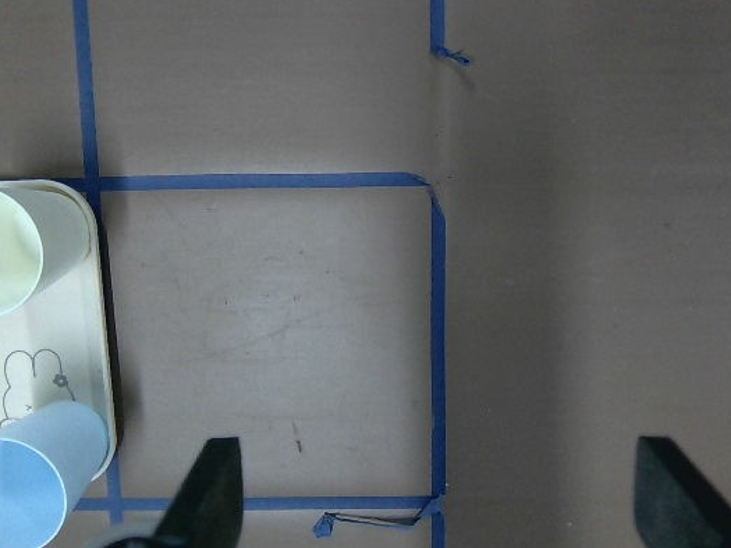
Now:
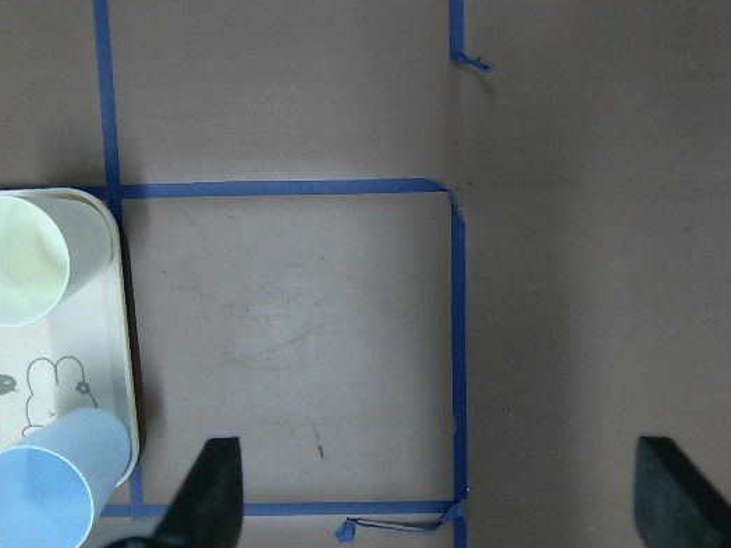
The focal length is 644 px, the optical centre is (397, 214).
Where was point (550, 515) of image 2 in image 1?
[529, 511]
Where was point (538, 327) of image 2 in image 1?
[517, 322]
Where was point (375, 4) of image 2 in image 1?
out of view
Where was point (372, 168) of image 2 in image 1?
[351, 162]
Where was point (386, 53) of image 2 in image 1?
[366, 46]
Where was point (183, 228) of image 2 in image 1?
[161, 221]
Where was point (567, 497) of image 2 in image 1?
[546, 493]
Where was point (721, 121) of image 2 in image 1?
[701, 117]
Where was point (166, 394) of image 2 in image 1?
[144, 387]
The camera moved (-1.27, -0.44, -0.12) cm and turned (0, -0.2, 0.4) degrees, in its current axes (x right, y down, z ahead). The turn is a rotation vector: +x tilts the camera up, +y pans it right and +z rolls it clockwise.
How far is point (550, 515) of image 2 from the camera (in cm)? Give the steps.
Same point in image 1: (529, 511)
Lens distortion: small
With the camera's turn undone = (529, 511) rotated by (0, 0.2, -0.4) degrees = (533, 510)
Shift in x = 533 - 550 = -17 px
Pixels from centre = 533 - 397 = 136 px
Depth = (focal length × move right - pixels from centre × move ahead) / shift = (644 × (-1.27) - 136 × (-0.12)) / (-17) = (-817.88 - (-16.32)) / (-17) = -801.56 / (-17) = 47.2 cm
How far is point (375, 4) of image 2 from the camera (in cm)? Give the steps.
Same point in image 1: out of view, so can't triangulate
Estimated depth ≈ 43.4 cm
